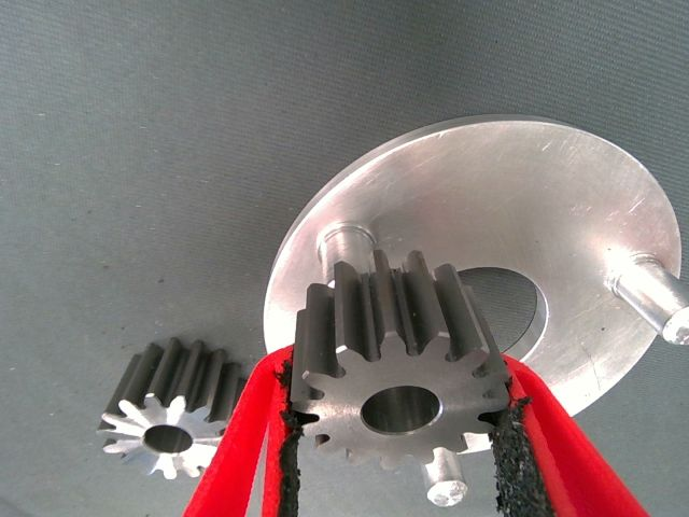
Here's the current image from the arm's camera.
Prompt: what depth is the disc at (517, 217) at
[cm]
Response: 11.5cm

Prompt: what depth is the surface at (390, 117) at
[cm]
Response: 10.8cm

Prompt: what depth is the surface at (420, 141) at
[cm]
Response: 10.3cm

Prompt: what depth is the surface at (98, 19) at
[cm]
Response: 9.2cm

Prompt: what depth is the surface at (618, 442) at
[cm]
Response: 19.0cm

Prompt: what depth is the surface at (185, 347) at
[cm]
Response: 14.3cm

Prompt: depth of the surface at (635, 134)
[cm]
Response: 11.6cm

